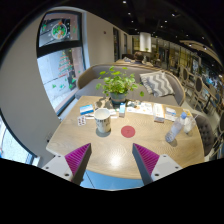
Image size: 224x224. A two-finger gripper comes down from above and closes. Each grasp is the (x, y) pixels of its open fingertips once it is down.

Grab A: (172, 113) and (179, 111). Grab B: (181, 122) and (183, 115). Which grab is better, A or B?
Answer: B

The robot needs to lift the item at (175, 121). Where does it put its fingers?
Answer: [[179, 115], [185, 122]]

